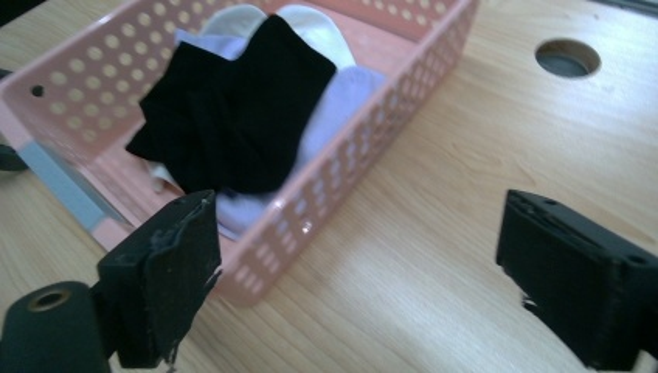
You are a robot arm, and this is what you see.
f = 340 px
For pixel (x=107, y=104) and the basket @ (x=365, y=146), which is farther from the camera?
pixel (x=107, y=104)
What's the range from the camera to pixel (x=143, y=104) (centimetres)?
23.8
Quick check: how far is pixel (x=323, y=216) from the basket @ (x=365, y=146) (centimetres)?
5.3
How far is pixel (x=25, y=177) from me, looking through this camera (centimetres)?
28.1
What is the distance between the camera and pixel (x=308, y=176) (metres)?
0.161
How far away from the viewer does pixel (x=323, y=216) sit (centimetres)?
22.1
